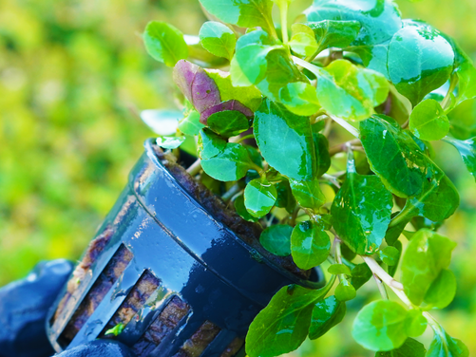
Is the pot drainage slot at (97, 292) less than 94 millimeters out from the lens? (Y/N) N
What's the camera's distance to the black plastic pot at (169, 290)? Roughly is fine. Around 186 millimeters.
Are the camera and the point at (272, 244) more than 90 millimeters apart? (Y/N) Y
